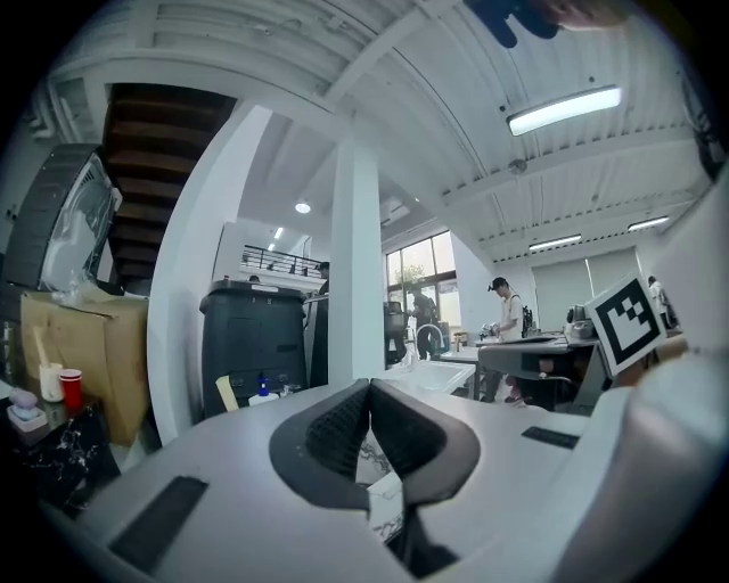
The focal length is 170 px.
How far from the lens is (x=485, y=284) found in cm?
451.7

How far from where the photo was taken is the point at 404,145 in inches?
56.16

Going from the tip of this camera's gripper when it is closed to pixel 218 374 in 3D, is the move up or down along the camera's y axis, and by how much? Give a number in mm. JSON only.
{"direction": "down", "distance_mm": 323}

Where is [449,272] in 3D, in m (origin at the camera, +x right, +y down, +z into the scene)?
(2.652, -0.633, 5.243)

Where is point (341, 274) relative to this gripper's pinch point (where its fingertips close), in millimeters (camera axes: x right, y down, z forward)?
(-146, -144, 784)

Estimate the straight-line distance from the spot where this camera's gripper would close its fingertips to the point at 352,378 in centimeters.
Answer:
70.6

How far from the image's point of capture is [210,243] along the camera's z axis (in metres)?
1.045

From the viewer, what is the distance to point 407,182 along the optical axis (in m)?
1.653

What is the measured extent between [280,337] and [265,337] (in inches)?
3.12

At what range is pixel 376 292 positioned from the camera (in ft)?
2.962

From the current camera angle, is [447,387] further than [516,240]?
No

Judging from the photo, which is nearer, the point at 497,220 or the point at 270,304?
the point at 270,304

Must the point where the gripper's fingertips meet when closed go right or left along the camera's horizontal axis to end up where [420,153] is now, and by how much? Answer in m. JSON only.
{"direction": "right", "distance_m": 0.565}

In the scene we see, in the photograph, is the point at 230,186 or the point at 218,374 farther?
the point at 230,186

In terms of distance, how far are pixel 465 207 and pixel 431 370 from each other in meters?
2.499

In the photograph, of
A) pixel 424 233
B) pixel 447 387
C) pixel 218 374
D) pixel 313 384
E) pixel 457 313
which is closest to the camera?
pixel 218 374

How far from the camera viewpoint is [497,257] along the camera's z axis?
4.132 m

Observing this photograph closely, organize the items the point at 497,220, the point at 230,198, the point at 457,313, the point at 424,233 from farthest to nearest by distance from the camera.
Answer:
the point at 424,233, the point at 457,313, the point at 497,220, the point at 230,198

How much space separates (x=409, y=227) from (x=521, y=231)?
3412 millimetres

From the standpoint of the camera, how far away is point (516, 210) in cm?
218.0

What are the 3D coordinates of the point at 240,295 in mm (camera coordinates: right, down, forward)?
(-618, 16, 732)

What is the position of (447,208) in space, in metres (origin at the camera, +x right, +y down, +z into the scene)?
(1.121, -1.175, 2.159)

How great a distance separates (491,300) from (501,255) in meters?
1.298

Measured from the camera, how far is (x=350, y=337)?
769 millimetres

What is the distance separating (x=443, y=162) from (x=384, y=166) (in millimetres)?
757

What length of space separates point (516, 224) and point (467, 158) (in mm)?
2060

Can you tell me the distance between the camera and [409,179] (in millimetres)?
1609
